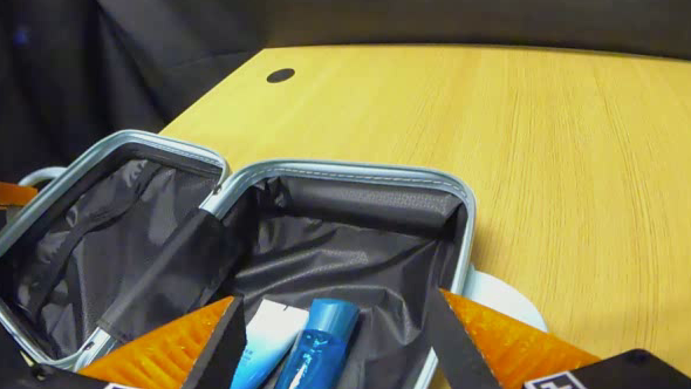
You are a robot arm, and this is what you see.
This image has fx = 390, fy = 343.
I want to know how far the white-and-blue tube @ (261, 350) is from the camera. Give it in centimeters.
27.1 centimetres

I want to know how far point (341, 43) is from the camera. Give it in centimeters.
69.1 centimetres

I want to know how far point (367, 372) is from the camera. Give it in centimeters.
26.1 centimetres

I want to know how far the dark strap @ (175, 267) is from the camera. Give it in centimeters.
28.4 centimetres

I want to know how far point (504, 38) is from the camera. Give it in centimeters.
58.6 centimetres

